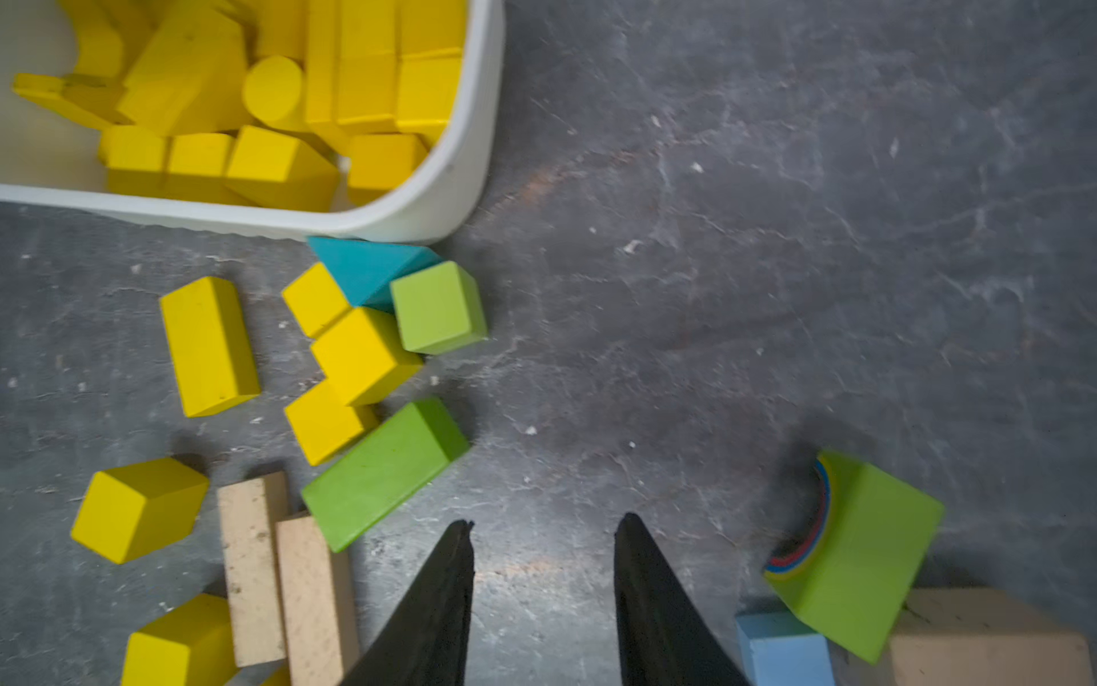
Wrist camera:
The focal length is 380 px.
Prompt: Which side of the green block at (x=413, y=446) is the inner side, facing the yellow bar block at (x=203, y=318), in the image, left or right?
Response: Left.

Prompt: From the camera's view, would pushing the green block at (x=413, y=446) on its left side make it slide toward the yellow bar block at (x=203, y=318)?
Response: No.

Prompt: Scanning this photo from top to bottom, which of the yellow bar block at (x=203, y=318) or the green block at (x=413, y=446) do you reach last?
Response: The green block.

